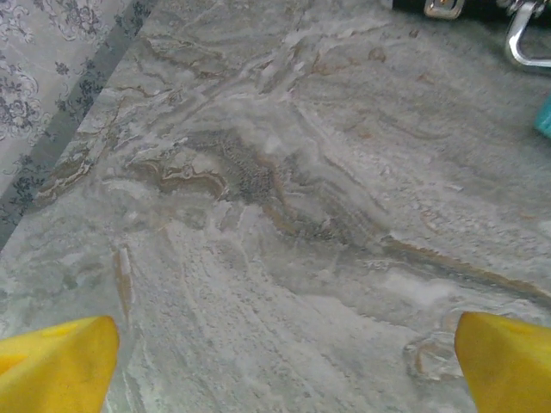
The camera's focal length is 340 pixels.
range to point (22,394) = 62 mm
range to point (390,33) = 268 mm
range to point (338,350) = 185 mm
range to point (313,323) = 193 mm
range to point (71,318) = 226 mm
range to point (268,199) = 231 mm
